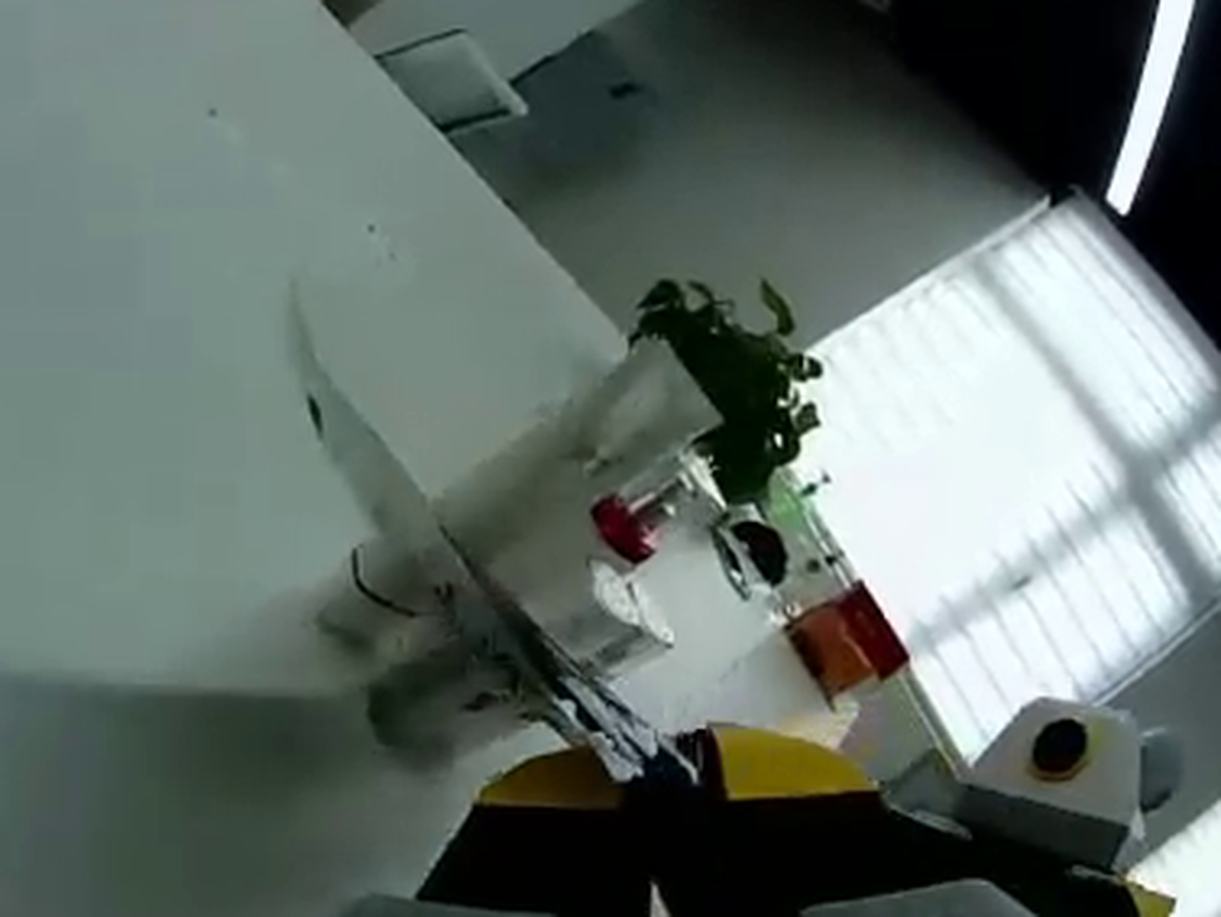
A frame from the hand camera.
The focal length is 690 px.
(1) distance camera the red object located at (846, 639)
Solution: 139.3 cm
